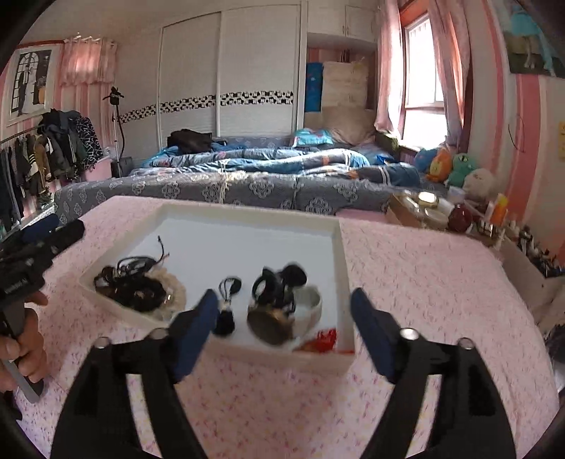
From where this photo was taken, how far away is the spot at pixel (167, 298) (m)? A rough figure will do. 0.21 metres
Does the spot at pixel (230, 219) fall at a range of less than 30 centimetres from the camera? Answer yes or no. no
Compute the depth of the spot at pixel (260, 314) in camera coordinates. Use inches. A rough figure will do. 7 inches
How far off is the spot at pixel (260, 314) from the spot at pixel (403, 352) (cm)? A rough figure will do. 14 centimetres
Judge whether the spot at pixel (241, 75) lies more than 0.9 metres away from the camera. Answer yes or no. yes
